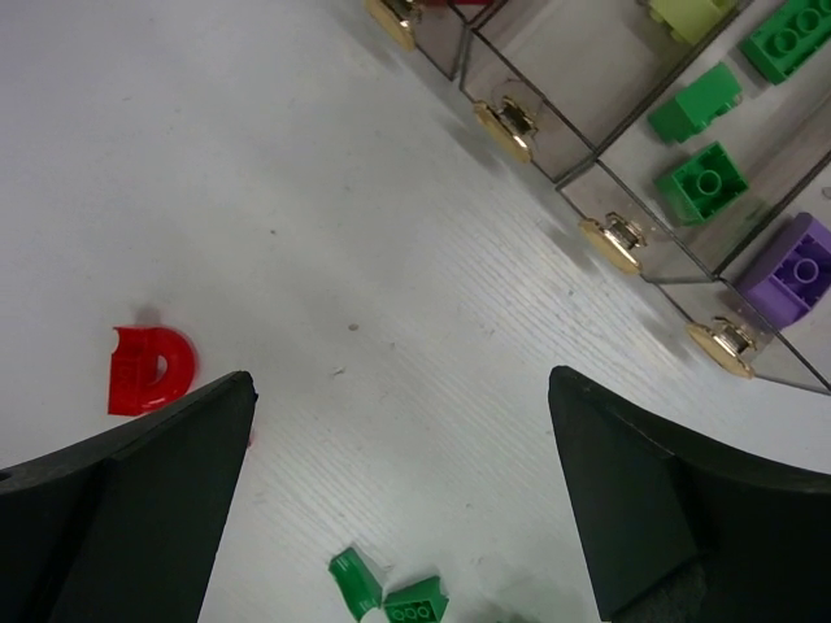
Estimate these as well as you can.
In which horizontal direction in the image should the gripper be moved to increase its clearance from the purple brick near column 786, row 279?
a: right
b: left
b
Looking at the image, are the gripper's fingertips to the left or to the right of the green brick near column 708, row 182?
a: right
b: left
b
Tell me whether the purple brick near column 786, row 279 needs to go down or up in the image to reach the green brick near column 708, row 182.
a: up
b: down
a
